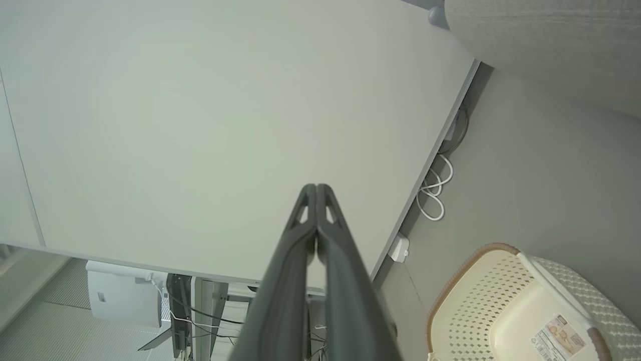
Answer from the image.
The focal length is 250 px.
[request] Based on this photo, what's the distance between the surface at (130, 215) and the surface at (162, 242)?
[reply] 132 mm or so.
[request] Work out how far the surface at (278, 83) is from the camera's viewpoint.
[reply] About 604 mm from the camera.
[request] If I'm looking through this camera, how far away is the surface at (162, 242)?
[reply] 806 mm from the camera.
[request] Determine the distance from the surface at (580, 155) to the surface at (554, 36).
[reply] My estimate is 361 mm.
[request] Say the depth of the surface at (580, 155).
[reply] It's 413 mm away.
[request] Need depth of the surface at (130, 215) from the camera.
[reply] About 748 mm from the camera.
